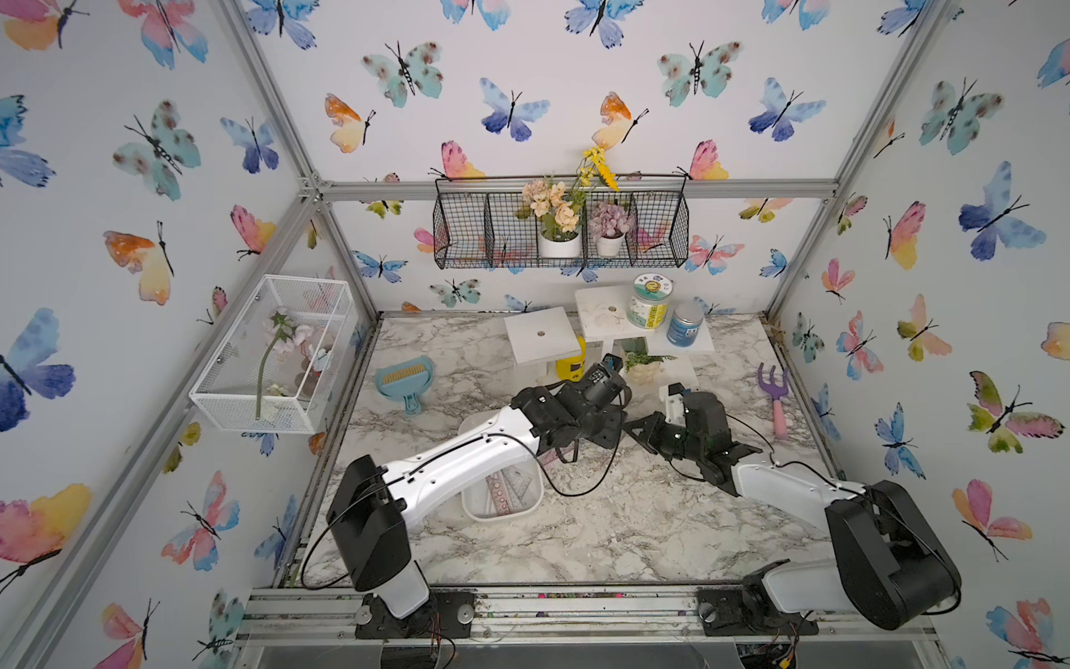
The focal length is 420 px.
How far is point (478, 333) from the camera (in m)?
1.199
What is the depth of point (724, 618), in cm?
74.2
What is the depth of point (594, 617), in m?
0.763
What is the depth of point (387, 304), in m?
1.252
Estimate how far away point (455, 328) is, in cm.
121.4
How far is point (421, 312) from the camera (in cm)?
127.9
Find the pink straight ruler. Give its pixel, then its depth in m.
(499, 488), 0.904 m
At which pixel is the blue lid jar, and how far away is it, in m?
(682, 329), 0.904 m
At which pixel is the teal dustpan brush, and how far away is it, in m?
(404, 381), 1.064 m
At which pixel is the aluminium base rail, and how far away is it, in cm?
(577, 614), 76.3 cm
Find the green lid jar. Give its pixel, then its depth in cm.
(647, 306), 84.1 cm
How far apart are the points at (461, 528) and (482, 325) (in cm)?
57.3
